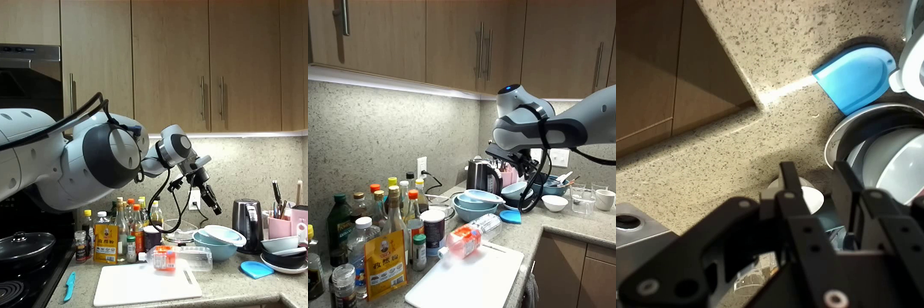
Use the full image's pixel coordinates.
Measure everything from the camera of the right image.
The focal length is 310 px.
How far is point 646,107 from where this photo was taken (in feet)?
2.237

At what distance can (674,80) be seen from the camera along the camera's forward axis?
0.706 meters

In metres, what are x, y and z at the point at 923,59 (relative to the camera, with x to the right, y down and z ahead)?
(0.151, -0.093, 0.314)

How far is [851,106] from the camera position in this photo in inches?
19.63

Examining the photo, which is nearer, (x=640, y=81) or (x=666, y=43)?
(x=640, y=81)

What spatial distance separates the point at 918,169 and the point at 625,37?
0.910 metres

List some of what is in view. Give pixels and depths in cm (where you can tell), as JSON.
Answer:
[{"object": "white bowl", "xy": [813, 199]}, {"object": "blue scraper", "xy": [856, 79], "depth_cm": 46.5}, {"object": "sink", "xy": [626, 256], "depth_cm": 106.0}, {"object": "pale bowl", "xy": [914, 164], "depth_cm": 52.0}]

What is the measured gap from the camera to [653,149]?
55.6 centimetres

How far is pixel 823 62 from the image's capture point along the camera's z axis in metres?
0.445

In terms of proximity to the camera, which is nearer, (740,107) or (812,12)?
(812,12)

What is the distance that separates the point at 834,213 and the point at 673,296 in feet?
1.908

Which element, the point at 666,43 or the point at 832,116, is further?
the point at 666,43

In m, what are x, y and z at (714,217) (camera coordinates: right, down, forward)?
(-0.020, 0.023, 0.111)

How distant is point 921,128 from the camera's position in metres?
0.468

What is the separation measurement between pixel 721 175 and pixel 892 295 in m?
0.539

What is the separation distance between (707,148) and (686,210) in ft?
0.672

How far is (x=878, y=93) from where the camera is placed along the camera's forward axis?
1.567ft

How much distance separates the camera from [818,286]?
7.3 centimetres
